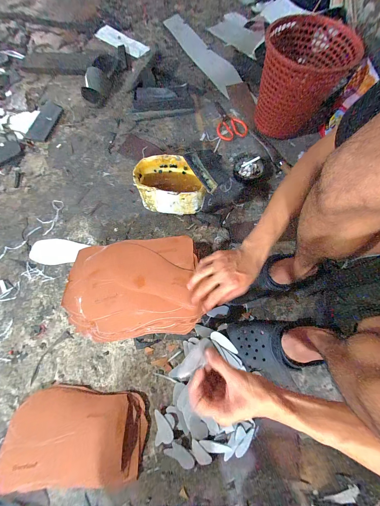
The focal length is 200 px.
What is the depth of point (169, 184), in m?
0.55
